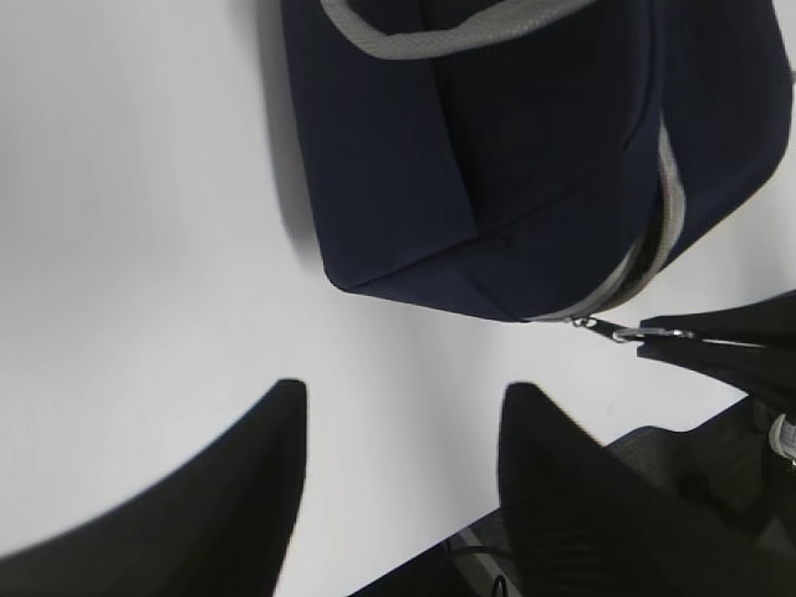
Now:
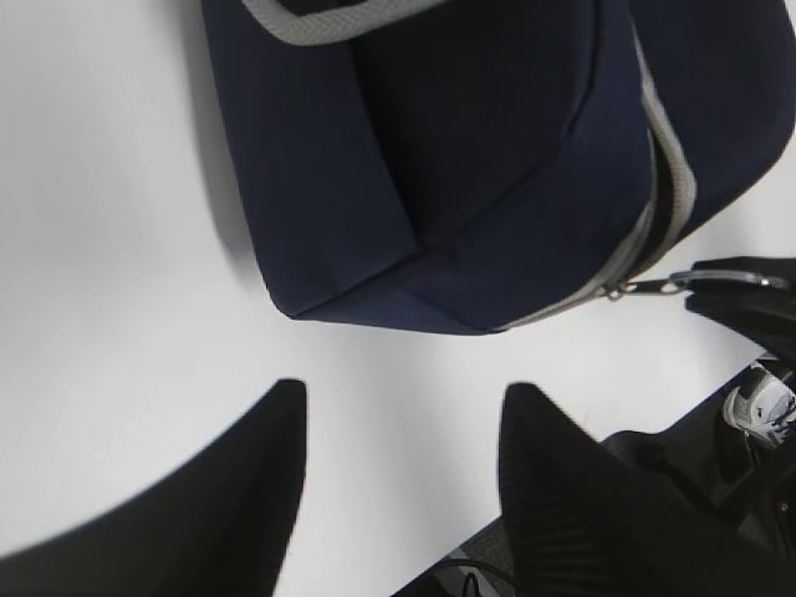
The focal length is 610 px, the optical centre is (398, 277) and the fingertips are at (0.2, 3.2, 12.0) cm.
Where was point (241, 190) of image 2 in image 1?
[305, 178]
